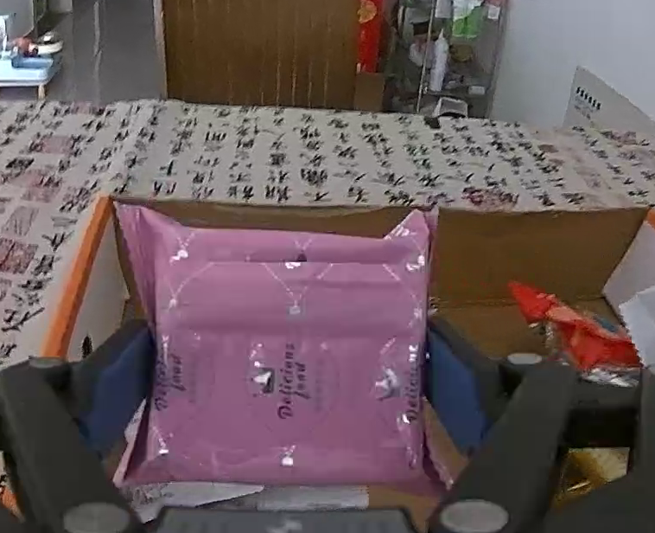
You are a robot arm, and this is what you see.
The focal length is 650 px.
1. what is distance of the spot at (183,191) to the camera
47.6 cm
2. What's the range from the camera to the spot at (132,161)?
49.9 cm
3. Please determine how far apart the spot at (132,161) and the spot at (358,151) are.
19.6 cm
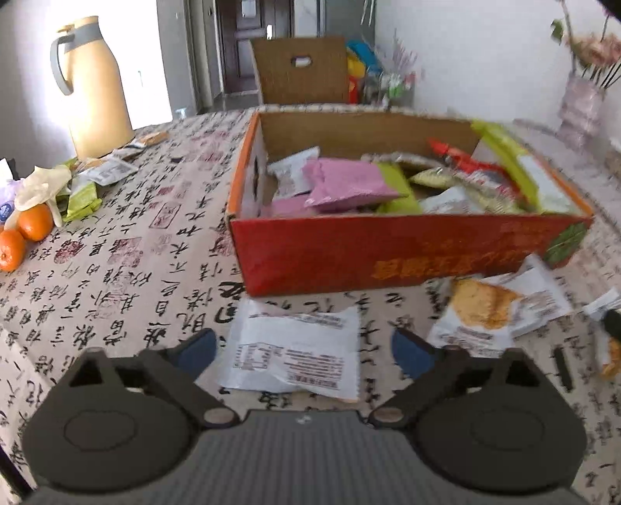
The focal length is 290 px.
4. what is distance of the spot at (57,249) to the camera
25.1 cm
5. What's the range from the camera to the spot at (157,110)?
219.6 cm
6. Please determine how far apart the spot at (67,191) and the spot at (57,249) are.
10.6 cm
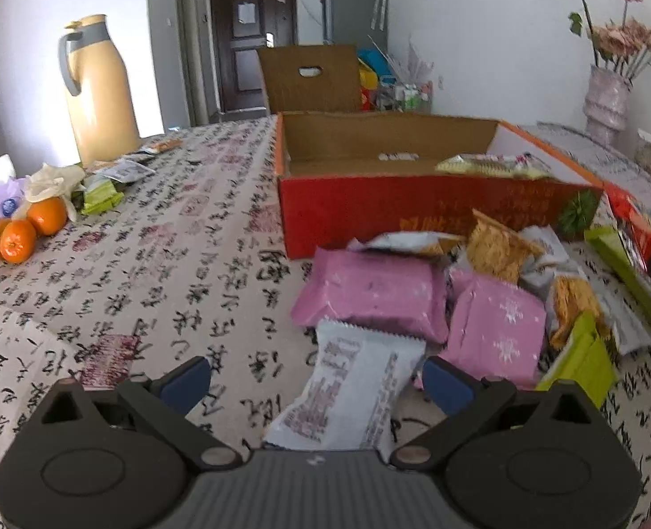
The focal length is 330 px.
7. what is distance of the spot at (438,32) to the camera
159.2 cm
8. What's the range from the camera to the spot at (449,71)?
160.4 cm
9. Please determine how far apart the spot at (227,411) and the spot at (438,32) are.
221.1 cm
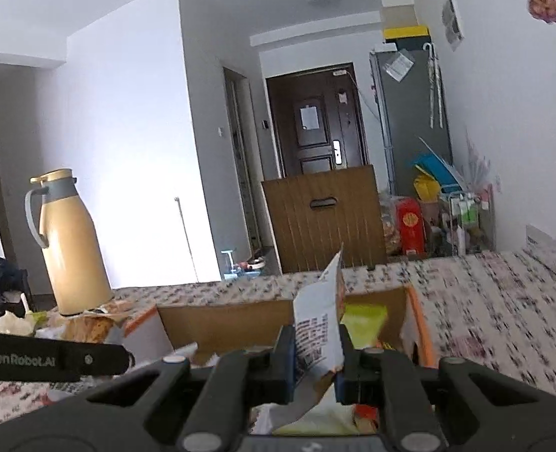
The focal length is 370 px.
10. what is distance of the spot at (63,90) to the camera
306.4 cm
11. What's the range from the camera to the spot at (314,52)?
449.5 cm
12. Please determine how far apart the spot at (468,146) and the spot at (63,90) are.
359.1 cm
